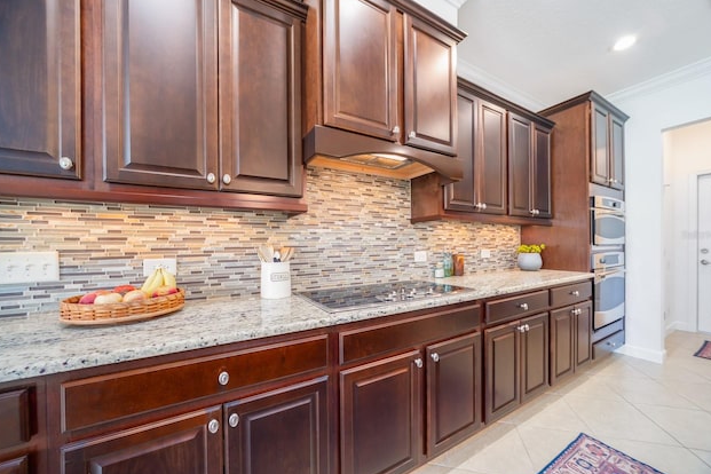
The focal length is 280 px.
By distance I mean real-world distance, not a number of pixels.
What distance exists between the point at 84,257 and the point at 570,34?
11.2 feet

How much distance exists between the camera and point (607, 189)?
9.03 feet

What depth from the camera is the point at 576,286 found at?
2329 mm

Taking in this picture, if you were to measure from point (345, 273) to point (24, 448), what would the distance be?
4.62ft

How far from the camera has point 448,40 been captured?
5.71 feet

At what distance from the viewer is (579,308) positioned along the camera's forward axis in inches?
93.1

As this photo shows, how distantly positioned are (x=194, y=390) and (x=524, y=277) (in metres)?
2.34

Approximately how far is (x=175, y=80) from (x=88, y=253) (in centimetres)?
84

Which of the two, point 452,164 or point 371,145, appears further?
point 452,164

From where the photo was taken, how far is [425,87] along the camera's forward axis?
1.65 metres

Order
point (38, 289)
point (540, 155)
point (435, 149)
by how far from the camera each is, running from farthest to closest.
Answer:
point (540, 155), point (435, 149), point (38, 289)

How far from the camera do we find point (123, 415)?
81 cm

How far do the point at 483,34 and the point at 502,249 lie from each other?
6.23ft

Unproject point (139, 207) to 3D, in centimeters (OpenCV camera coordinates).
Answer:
(-101, -14, 132)

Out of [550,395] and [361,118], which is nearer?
[361,118]

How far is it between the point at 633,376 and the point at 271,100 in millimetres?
3668

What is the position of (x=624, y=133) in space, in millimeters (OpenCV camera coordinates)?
(2952, -1137, 3012)

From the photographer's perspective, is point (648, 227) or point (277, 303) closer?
point (277, 303)

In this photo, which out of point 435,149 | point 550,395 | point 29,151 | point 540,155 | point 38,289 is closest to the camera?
point 29,151

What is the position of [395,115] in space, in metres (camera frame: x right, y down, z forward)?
(0.22, -0.68, 1.54)

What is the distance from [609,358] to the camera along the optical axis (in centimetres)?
288

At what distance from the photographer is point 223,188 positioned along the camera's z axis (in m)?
1.25

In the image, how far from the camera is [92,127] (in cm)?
104
